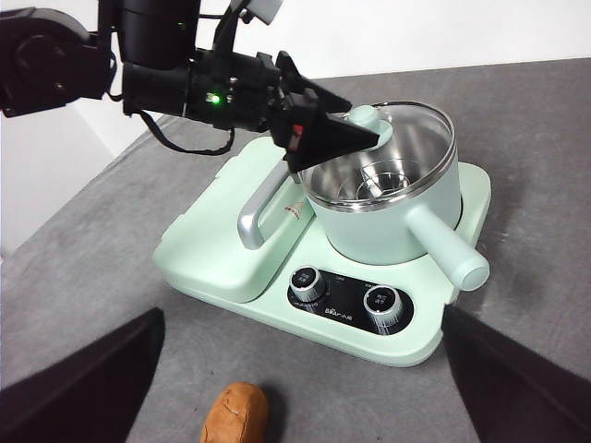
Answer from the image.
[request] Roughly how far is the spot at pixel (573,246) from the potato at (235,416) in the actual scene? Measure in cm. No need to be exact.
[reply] Approximately 37cm.
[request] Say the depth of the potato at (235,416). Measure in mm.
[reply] Roughly 373mm from the viewpoint.
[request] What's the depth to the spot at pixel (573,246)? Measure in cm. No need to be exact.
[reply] Somewhere near 43cm.
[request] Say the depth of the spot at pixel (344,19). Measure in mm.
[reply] The depth is 782mm.
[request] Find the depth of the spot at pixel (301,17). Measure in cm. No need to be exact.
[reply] I'd say 82cm.
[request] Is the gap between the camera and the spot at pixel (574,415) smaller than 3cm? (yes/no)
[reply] No
